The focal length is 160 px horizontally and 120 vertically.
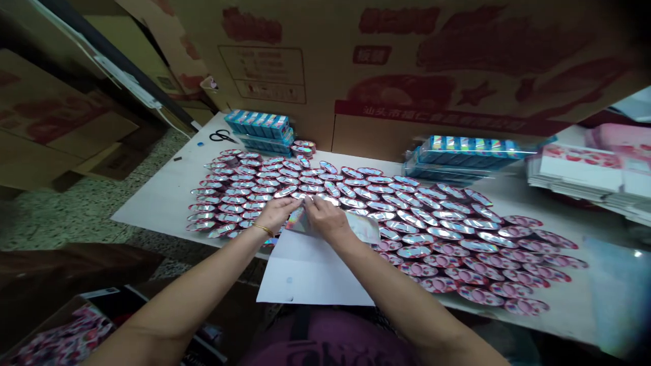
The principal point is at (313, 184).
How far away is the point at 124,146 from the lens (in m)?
1.576

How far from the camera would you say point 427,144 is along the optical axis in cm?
47.4

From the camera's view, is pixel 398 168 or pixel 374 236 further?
pixel 398 168

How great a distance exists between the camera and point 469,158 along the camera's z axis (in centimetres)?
44.5

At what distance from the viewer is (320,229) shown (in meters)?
0.292

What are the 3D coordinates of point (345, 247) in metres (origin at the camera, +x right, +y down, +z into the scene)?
(0.056, 0.148, 0.284)

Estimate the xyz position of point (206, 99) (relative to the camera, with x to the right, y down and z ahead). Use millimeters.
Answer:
(-536, -561, 801)

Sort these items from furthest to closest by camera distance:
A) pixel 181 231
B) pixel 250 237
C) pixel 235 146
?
1. pixel 235 146
2. pixel 181 231
3. pixel 250 237

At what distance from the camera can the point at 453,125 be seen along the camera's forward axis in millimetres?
457

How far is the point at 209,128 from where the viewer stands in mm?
831

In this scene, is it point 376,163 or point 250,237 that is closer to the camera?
point 250,237

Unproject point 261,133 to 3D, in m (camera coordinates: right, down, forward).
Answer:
(-0.189, -0.242, 0.577)

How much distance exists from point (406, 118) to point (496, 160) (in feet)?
0.944

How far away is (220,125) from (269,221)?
2.770ft

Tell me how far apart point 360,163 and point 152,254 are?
171.8 cm

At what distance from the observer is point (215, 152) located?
0.765 m

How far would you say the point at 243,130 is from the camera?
0.588 m

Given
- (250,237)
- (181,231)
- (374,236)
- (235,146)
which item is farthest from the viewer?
(235,146)

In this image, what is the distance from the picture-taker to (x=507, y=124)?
41.5 centimetres

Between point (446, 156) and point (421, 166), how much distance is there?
0.071 metres

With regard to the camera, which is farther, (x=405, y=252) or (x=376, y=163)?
(x=376, y=163)

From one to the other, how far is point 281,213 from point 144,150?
8.210 ft

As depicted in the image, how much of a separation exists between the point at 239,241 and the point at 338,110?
0.527m
